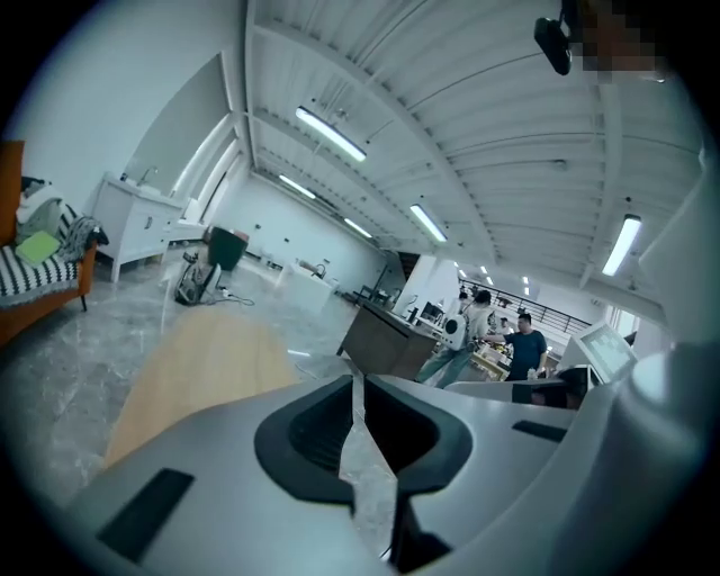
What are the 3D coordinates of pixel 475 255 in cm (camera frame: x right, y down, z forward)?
(292.2, -82.6, 372.4)

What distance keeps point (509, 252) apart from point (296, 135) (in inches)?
191.13

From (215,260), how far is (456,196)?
158.75 inches

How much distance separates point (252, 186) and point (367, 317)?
5.488 m

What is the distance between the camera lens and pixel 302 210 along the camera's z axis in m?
4.976

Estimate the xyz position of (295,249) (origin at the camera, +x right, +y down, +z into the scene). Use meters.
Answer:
(-2.006, -1.265, 5.146)

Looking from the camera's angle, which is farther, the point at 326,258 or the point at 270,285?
the point at 326,258

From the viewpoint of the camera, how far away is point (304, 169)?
12.879 feet

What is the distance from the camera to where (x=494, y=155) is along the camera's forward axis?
4.396 ft

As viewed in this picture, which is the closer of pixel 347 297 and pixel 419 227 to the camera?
pixel 419 227

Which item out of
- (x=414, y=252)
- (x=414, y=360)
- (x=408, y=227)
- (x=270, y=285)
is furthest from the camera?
(x=414, y=252)

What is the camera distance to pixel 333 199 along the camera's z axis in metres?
4.773

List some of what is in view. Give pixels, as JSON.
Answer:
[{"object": "seat", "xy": [191, 371]}]

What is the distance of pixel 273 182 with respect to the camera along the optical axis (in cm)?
446.2

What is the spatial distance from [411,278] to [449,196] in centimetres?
257.1

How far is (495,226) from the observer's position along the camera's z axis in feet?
8.112

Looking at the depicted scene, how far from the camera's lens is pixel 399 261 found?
17.338ft

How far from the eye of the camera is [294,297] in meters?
2.898
